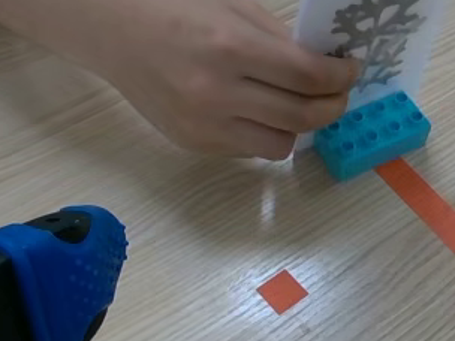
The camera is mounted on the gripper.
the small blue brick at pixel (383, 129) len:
0.065 metres.
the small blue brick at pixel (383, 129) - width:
0.036 metres.
